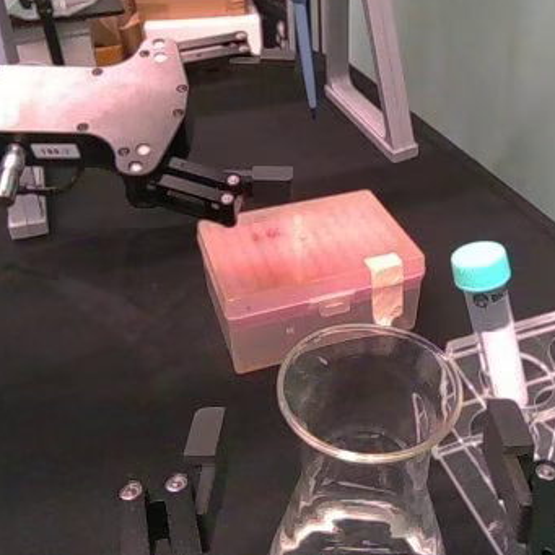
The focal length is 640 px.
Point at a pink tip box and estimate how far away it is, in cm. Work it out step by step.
Position in the image: (301, 267)
Endpoints: (213, 300), (416, 246)
Span in the image = sqrt((416 - 213)^2 + (300 - 246)^2) = 210 px
Actual span: about 11.9 cm
Distance from the camera = focal length * actual span / span in the image = 640 * 11.9 / 210 = 36.3 cm
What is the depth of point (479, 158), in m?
1.212
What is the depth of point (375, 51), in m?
0.524
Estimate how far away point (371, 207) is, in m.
0.410
